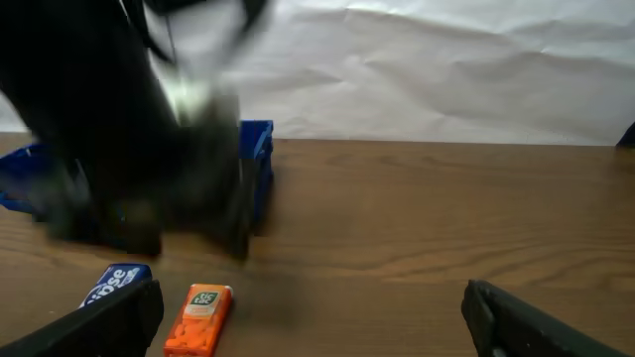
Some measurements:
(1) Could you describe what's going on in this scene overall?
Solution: A dark, blurry shape looms over the left side of a brown wooden surface, partly hiding a blue bin. Two small packages, one orange and one blue, lie near the front, between the dark tips of a gripper. A creased white sheet covers the background.
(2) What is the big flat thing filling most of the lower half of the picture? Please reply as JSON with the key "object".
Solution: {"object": "wooden table"}
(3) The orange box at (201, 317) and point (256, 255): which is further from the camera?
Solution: Point (256, 255).
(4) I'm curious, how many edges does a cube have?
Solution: 12 edges
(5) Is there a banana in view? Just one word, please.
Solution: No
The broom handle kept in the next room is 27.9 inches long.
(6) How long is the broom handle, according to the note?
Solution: 27.9 inches
